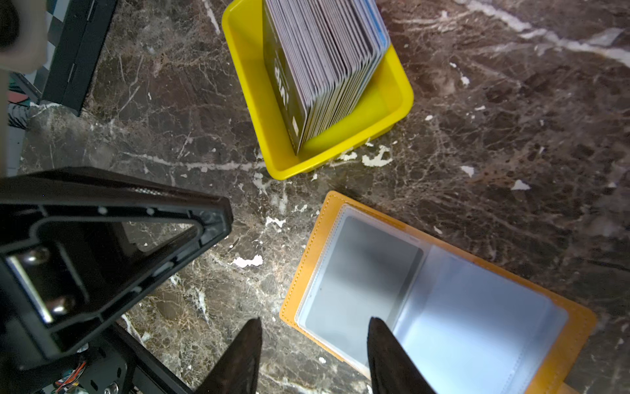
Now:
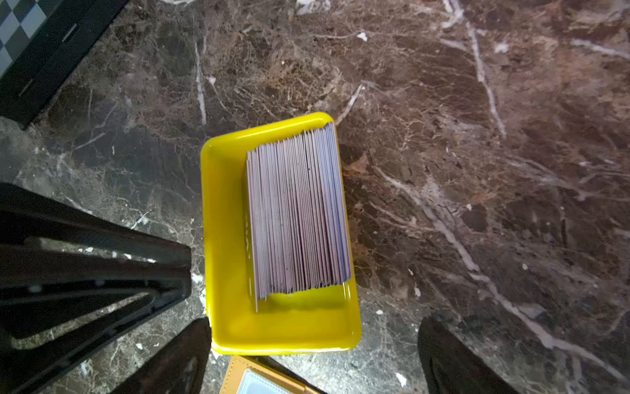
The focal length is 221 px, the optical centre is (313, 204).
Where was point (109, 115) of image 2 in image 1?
[138, 70]
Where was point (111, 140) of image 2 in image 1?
[146, 89]
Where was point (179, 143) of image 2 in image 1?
[202, 61]
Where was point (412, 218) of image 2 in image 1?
[442, 12]
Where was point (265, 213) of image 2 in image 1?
[292, 31]
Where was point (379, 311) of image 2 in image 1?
[428, 117]
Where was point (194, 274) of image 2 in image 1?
[243, 164]
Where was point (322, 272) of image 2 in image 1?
[360, 50]
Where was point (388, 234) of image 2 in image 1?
[420, 41]
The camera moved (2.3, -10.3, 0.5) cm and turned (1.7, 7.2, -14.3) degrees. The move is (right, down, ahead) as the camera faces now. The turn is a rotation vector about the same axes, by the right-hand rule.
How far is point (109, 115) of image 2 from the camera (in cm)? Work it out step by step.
Match in image 1: (138, 70)
Lens distortion: small, but non-square pixels can throw off triangulation
Estimated depth ≈ 23.6 cm
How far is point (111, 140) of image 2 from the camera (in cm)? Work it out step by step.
Match in image 1: (146, 89)
Lens distortion: small, but non-square pixels can throw off triangulation
Estimated depth ≈ 23.1 cm
